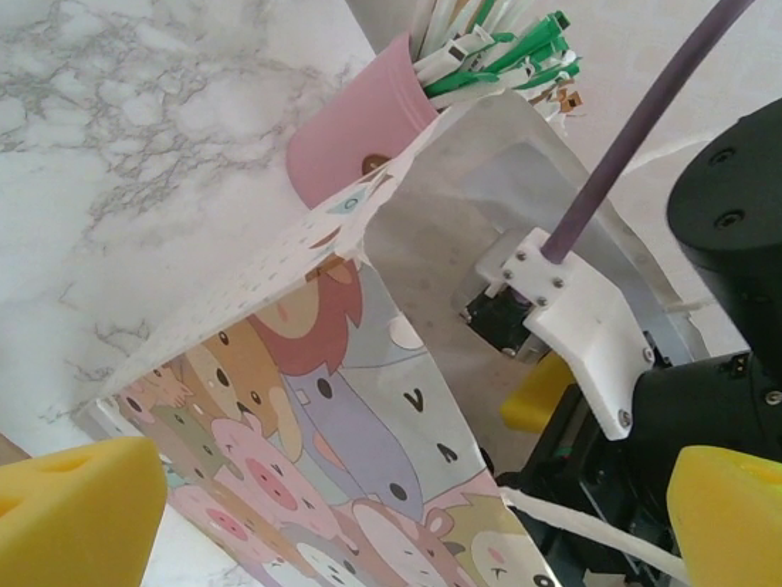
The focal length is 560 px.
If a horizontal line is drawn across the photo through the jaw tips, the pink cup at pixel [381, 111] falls above it.
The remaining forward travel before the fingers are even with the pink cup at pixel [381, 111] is 34.5 centimeters.
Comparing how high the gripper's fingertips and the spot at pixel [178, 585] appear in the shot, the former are higher.
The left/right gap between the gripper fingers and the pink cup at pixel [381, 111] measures 3.0 centimeters left.
